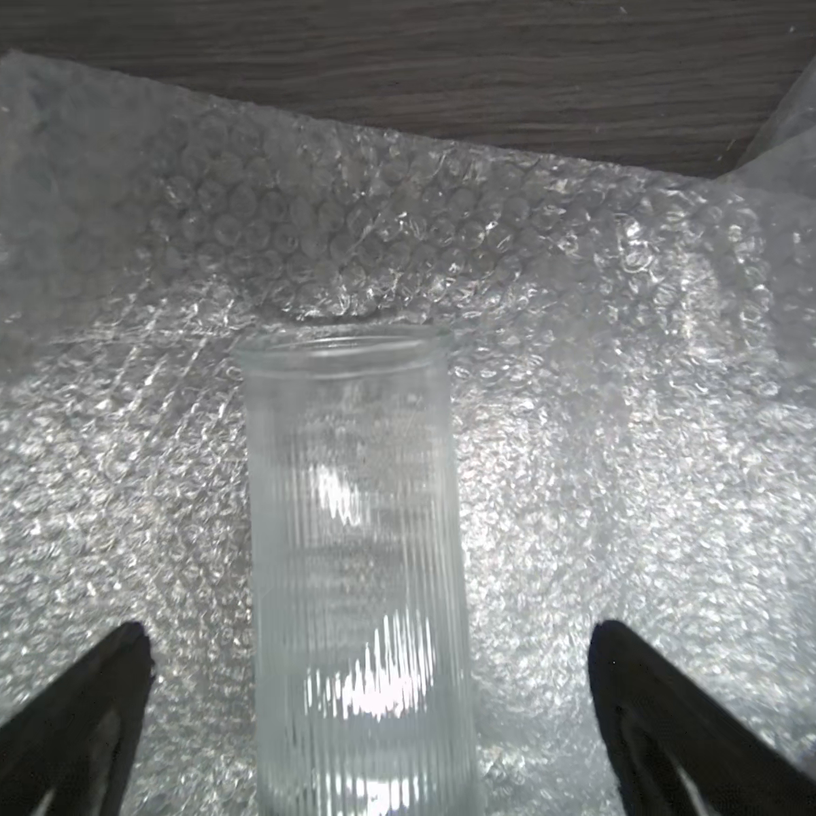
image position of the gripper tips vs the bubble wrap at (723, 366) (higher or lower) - lower
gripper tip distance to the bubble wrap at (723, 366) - 16.9 centimetres
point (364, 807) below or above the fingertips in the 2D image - below
